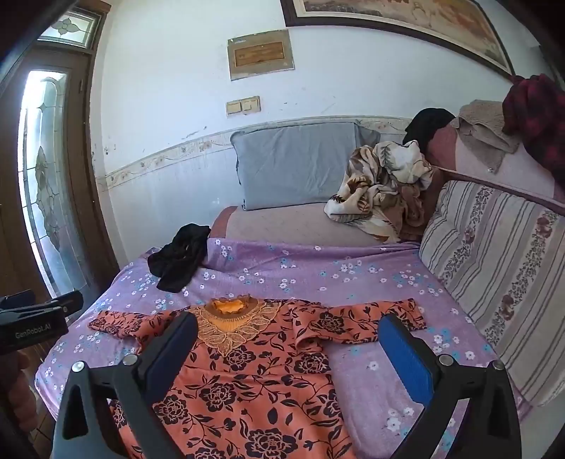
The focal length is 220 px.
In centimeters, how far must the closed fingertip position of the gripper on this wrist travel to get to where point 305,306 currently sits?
42.7

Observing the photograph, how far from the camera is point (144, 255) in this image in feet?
3.34

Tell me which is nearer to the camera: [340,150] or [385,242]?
[385,242]

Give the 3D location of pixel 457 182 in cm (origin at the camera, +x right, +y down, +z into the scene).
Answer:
(60.9, -23.8, 56.4)

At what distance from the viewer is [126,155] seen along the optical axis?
3.198ft

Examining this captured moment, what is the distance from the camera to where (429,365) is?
0.06 m

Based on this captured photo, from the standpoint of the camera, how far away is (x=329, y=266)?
29.69 inches

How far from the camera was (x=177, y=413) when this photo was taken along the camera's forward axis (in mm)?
283

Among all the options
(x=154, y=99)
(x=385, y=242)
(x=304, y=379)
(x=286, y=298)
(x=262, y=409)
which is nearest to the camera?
(x=262, y=409)

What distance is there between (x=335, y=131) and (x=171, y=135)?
0.86 metres

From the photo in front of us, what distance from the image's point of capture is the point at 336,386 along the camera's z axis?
343mm

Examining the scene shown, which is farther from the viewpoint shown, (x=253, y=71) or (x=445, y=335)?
(x=253, y=71)

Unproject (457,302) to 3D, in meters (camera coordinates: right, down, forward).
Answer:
(0.491, 0.153, 0.464)

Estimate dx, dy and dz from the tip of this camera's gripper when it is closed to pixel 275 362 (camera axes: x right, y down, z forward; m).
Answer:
(-0.023, 0.205, 0.286)

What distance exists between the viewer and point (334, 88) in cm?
83.8

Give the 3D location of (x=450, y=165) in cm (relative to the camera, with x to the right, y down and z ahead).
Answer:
(60.4, -30.9, 58.7)

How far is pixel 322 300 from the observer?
61.0cm

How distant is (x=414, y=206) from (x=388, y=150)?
0.784 feet

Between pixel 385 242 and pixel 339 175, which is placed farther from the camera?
pixel 339 175

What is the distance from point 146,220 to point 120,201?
0.26m

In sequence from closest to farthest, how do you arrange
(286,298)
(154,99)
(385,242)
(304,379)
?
(304,379) → (286,298) → (385,242) → (154,99)

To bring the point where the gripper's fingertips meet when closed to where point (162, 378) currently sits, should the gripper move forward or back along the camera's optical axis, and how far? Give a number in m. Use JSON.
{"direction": "back", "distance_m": 0.062}

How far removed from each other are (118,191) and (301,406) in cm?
150.0

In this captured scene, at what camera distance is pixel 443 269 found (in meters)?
0.56

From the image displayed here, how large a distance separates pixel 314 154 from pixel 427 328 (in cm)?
78.1

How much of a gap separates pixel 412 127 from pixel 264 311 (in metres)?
0.95

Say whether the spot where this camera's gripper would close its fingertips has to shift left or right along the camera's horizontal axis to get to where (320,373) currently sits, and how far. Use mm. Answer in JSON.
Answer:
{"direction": "right", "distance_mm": 66}
